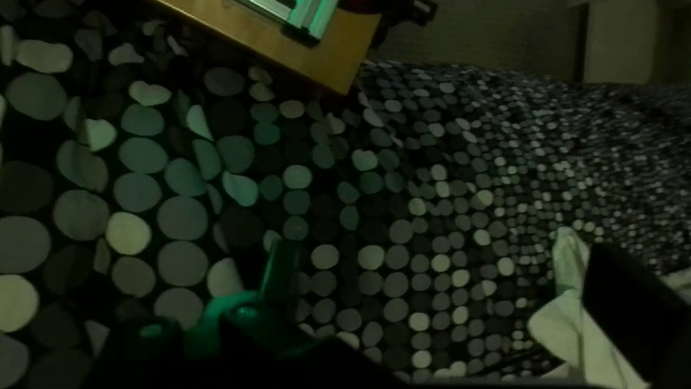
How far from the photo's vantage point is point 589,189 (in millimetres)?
722

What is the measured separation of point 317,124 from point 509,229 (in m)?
0.278

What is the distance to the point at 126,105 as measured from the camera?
54.8 centimetres

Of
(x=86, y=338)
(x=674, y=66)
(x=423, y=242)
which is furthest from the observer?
(x=674, y=66)

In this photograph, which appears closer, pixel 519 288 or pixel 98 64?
pixel 98 64

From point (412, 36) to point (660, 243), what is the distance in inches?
33.34

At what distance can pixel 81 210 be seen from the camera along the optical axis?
51.3 cm

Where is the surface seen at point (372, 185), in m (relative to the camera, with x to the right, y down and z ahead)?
(0.031, -0.010, 0.614)

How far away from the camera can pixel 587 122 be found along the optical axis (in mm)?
806

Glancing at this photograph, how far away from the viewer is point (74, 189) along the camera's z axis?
515 mm

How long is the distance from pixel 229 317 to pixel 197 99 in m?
0.495

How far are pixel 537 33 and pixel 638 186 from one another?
2.856 ft

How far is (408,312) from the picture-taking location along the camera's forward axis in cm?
63.0

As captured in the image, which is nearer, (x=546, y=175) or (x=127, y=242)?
(x=127, y=242)

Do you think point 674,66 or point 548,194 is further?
point 674,66

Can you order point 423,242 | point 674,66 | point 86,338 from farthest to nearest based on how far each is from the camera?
point 674,66
point 423,242
point 86,338

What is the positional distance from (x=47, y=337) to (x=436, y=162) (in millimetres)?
464

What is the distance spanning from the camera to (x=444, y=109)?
72.9 cm

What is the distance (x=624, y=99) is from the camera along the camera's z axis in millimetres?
874

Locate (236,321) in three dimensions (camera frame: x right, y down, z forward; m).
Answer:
(-0.023, 0.027, 0.111)

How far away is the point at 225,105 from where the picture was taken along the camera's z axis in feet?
1.895

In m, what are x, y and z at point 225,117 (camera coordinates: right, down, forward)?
(-0.129, -0.082, 0.574)

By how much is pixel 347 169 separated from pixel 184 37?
0.770ft
